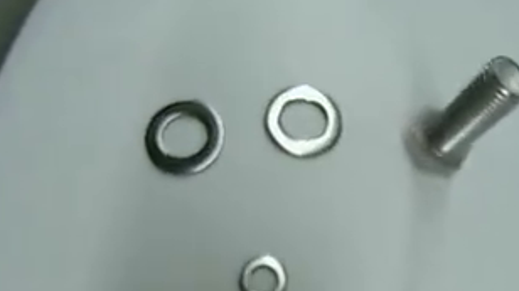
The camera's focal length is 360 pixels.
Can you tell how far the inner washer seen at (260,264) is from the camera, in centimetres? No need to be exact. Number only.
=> 14
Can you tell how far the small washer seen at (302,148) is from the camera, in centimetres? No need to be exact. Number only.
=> 16
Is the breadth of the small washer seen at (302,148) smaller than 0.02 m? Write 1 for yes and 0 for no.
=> 0
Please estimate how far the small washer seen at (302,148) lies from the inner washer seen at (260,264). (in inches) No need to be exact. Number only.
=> 2
